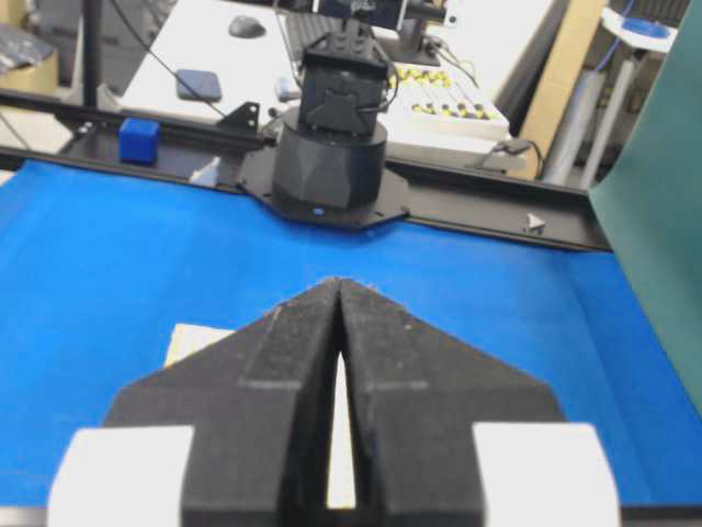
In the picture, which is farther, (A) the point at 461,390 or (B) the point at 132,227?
(B) the point at 132,227

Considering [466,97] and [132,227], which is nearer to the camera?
[132,227]

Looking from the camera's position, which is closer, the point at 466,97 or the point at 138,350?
the point at 138,350

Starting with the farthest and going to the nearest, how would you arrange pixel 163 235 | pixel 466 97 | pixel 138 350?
1. pixel 466 97
2. pixel 163 235
3. pixel 138 350

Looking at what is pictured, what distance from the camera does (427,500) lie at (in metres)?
0.077

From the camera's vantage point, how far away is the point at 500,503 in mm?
72

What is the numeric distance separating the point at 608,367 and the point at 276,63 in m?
0.818

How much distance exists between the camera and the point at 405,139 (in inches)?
41.16

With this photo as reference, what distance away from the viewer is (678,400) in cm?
59.4

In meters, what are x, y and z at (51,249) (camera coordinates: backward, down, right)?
(-0.666, -0.022, -0.276)

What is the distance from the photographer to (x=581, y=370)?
641mm

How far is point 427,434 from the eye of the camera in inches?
3.12

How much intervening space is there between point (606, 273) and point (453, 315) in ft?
0.603

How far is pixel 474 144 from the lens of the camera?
108.0 centimetres

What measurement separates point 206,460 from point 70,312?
561 mm

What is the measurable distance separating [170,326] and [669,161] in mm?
467

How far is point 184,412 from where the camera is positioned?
8.1 cm

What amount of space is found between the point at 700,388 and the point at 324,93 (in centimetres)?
43.6

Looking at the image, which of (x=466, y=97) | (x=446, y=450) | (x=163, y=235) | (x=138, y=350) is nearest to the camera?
(x=446, y=450)

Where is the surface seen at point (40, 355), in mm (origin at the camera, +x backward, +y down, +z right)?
(-543, 62, -234)

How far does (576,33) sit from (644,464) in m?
2.115

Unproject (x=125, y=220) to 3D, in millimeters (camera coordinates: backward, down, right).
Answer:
(-735, -55, -228)

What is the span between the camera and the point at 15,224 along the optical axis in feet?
2.274
